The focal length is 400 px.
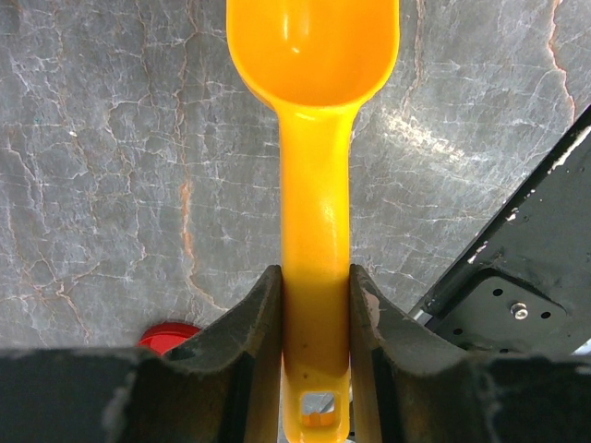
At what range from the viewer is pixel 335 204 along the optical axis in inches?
4.92

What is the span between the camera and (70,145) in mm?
225

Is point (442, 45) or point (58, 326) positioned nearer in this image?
point (442, 45)

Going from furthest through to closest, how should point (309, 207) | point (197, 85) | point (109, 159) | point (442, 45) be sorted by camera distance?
point (109, 159) → point (197, 85) → point (442, 45) → point (309, 207)

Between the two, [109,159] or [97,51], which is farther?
[109,159]

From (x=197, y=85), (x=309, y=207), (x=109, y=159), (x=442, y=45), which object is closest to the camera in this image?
(x=309, y=207)

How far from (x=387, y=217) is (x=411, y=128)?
5.4 centimetres

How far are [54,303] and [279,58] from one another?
252 millimetres

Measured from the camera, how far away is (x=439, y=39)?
7.09 inches

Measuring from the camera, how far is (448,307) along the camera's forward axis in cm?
26.0

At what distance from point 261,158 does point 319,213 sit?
103mm

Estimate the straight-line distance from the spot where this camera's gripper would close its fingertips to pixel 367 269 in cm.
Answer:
11.1

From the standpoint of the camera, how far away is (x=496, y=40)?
177 mm

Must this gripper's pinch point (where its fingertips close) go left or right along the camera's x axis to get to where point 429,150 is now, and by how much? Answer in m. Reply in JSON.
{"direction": "right", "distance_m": 0.063}

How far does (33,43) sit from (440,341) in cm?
22.4

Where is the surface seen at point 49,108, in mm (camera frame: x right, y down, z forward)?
(-128, -59, 215)

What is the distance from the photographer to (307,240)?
0.12 m

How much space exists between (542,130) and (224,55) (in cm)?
16.4

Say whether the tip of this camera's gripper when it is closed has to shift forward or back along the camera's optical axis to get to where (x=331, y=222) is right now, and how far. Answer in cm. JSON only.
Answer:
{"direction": "back", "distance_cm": 2.4}

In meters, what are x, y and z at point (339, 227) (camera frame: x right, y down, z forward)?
(0.014, 0.002, 0.126)

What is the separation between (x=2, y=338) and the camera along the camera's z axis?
0.32 m

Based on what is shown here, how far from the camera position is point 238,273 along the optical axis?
0.863 feet

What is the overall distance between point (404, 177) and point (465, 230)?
0.172 ft

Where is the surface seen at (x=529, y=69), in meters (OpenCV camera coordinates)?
(0.112, -0.073, 0.182)

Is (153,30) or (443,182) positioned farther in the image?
(443,182)

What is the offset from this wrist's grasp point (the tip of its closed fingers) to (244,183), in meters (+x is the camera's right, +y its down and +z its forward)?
(-0.037, -0.041, 0.079)

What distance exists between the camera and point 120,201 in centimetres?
24.2
